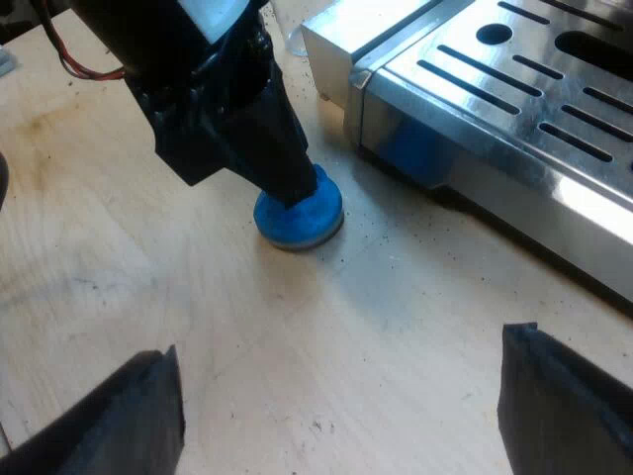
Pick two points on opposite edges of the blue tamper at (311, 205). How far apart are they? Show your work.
Real span ≈ 5.0 cm
Edges: (261, 233), (340, 191)
Span in pixels = √((340 - 261)² + (233 - 191)²) = 89 px
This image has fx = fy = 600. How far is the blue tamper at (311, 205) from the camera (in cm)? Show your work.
Depth = focal length × real span / span in pixels = 600 × 5.0 / 89 = 33.7 cm
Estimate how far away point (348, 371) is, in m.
0.286
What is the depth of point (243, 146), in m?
0.260
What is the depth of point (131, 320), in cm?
32.8
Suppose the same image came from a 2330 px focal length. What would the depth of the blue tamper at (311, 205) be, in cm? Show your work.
Depth = focal length × real span / span in pixels = 2330 × 5.0 / 89 = 130.9 cm
